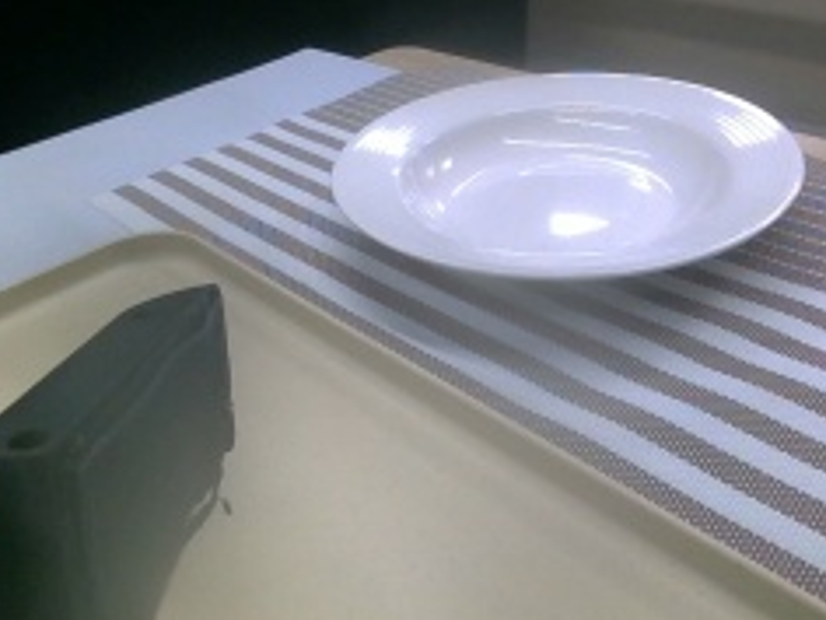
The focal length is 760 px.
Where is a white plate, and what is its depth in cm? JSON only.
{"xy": [540, 176], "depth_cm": 39.2}
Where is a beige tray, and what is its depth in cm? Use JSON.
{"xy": [428, 562], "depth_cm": 20.8}
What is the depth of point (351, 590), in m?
0.203
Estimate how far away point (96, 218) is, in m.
0.402
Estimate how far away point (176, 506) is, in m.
0.077
